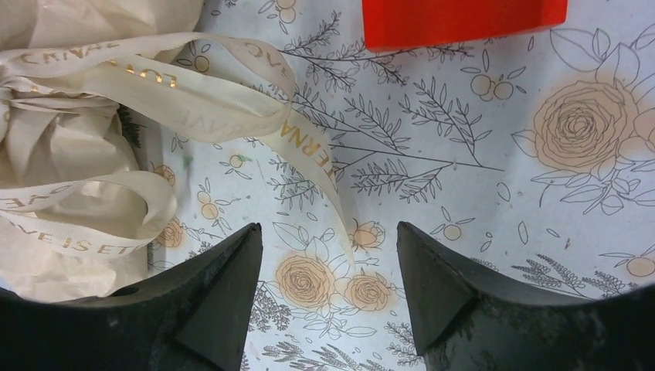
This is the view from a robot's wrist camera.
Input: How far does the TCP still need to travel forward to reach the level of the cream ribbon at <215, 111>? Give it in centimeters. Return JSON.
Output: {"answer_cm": 6.8}
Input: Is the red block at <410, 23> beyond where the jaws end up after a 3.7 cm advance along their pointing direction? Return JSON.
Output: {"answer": true}
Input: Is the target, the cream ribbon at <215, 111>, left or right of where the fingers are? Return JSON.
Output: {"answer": "left"}
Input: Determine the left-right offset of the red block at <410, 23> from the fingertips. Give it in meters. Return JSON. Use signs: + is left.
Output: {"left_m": -0.035}
